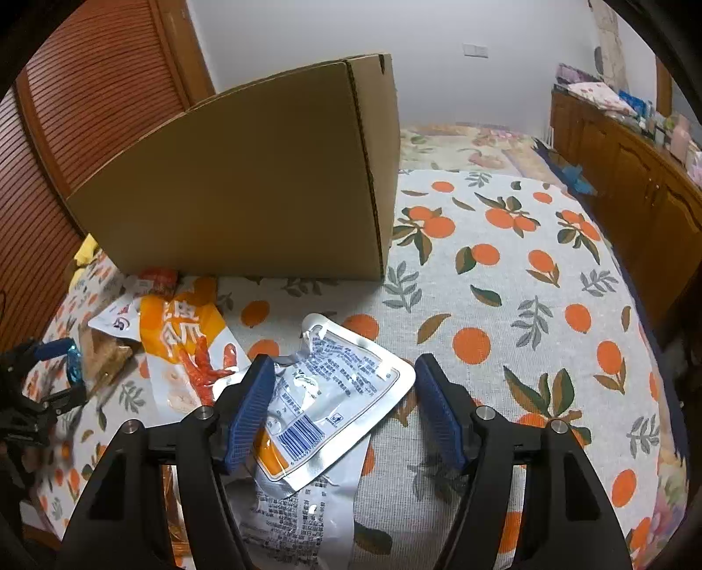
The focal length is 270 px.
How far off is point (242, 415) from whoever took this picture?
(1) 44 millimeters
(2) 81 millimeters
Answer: (2) 81 millimeters
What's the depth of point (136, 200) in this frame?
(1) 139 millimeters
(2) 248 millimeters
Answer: (1) 139 millimeters
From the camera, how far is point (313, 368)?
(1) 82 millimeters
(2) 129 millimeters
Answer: (2) 129 millimeters
